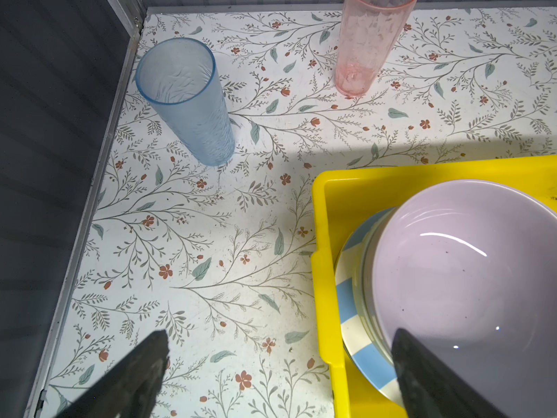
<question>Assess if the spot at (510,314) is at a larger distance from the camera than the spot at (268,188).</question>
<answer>No</answer>
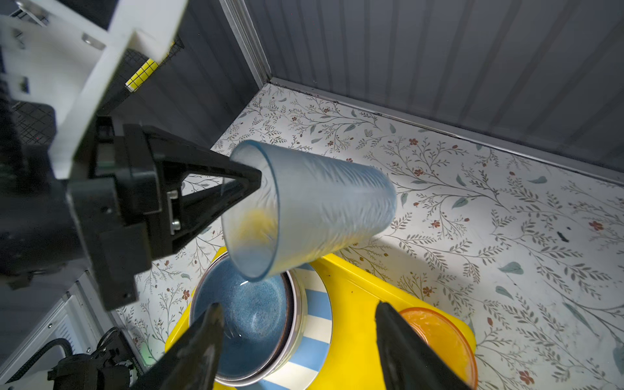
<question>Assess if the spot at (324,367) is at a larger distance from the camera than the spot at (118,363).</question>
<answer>No</answer>
